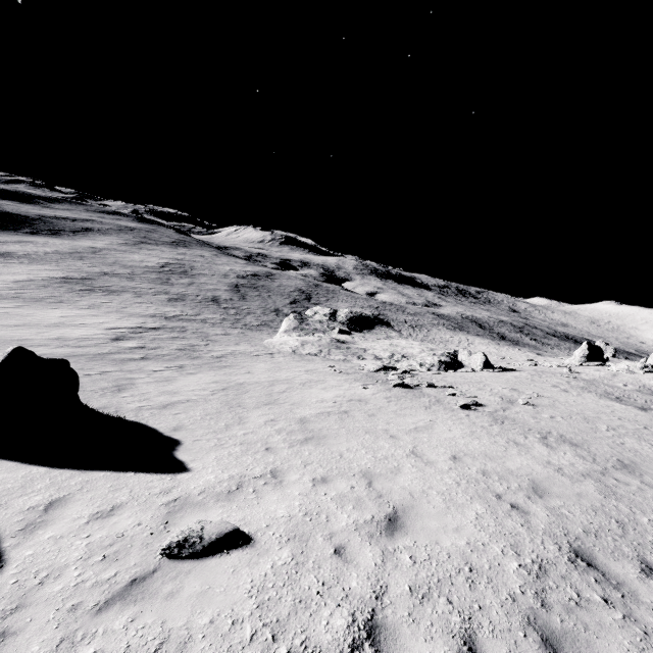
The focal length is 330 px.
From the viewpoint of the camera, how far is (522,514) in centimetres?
658

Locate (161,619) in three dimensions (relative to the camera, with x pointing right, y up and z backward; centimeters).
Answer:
(-194, -345, -384)

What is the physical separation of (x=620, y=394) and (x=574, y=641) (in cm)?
2386

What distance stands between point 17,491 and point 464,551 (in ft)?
27.1

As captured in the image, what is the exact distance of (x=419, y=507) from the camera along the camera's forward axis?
657cm

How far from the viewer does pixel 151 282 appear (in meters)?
64.1

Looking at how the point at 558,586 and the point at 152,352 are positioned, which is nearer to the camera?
the point at 558,586

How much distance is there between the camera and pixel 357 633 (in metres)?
3.86

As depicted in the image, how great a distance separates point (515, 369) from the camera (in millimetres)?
32781

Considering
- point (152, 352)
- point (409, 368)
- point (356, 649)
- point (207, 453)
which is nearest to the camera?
point (356, 649)

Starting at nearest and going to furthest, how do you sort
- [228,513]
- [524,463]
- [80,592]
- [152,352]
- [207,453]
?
[80,592] < [228,513] < [207,453] < [524,463] < [152,352]

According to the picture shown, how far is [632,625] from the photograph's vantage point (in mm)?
4363

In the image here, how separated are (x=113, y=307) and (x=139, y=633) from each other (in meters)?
45.3

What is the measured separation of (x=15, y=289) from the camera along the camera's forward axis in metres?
42.8

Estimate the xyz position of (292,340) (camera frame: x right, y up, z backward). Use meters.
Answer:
(-3.79, -1.53, -36.19)

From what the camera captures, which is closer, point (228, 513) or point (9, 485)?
point (228, 513)

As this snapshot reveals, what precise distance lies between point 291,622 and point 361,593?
1.02 metres

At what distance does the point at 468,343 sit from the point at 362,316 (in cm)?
2456

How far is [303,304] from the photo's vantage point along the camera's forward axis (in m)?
75.4

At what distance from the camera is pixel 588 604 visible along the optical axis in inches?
181

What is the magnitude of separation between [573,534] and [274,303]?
218 feet

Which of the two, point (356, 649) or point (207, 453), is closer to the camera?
point (356, 649)

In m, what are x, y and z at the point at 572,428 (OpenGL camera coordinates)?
(9.92, -4.09, -13.14)
